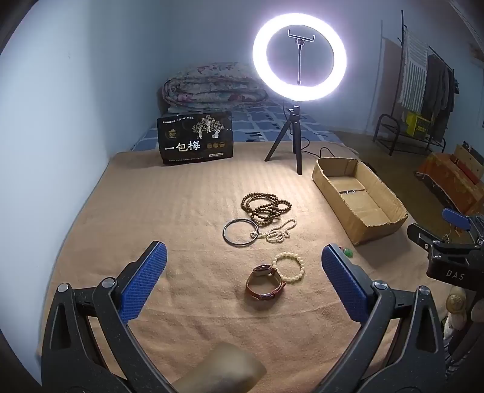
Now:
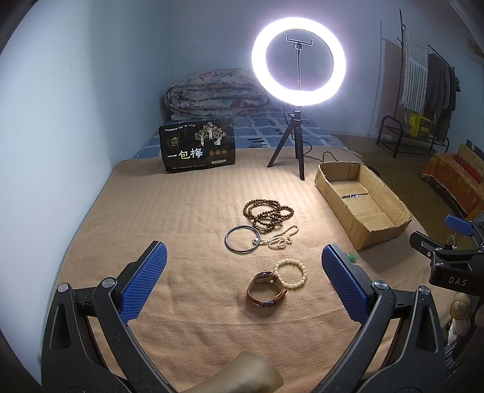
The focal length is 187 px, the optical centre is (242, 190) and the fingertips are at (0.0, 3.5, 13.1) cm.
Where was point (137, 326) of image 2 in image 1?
[136, 320]
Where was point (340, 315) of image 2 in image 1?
[338, 308]
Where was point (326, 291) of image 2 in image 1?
[324, 284]
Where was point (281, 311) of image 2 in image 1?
[280, 304]
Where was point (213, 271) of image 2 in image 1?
[211, 264]
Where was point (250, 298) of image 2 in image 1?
[249, 291]
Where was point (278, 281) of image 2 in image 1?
[277, 274]
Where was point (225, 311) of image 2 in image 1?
[224, 304]
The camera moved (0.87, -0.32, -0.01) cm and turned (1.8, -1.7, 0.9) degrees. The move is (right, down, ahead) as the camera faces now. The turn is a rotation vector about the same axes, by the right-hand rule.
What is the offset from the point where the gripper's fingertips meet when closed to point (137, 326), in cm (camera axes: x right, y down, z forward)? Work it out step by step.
Match in image 1: (136, 320)
Lens distortion: too large to triangulate
Estimated depth ≈ 20.7 cm
Right of the camera ≈ -17.2 cm
Down from the camera ≈ 22.2 cm
From the fingertips = (right, down, depth) - fingertips = (-17.2, 22.2, 20.7) - (0.0, 3.5, 13.1) = (-17.2, 18.7, 7.6) cm
Between the fingers? no
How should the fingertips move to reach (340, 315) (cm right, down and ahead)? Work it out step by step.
Match in image 1: (338, 308)
Lens distortion: too large to triangulate
Estimated depth ≈ 22.1 cm
Right of the camera ≈ 15.8 cm
Down from the camera ≈ 20.2 cm
From the fingertips = (right, down, depth) - fingertips = (15.8, 20.2, 22.1) - (0.0, 3.5, 13.1) = (15.8, 16.7, 9.0) cm
Between the fingers? no
